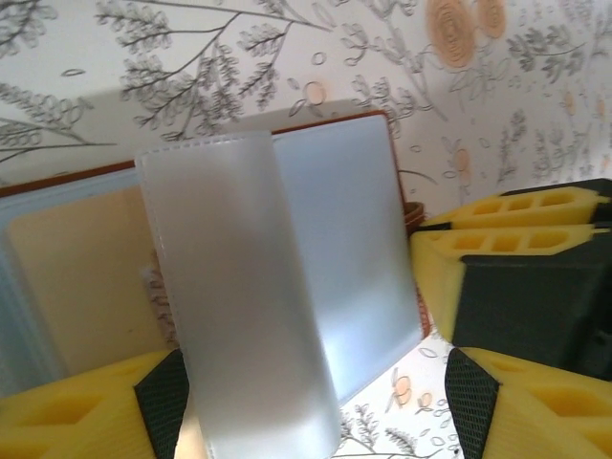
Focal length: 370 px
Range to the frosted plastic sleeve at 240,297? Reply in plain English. 99 millimetres, roughly.
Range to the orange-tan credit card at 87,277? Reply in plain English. 99 millimetres, roughly.
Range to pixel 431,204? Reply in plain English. 179 millimetres, roughly.
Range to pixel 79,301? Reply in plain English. 98 millimetres, roughly.
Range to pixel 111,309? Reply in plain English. 102 millimetres, roughly.
